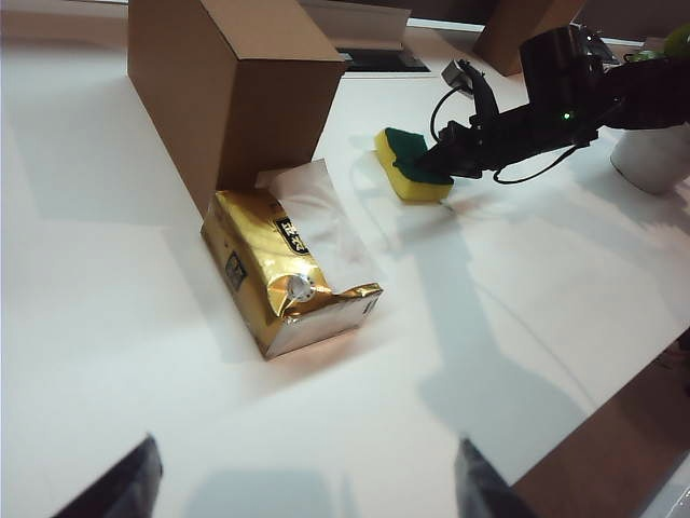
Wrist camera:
Straight-line distance from the fingertips of the gripper to the tissue pack: greater than 60 centimeters?
Answer:
no
To widen the gripper's gap from the box near (235,78), is a move to the left or to the right needed?
Answer:
right
I need the gripper to get away from the box near (235,78). In the image, should it go down or up?
Answer:
down
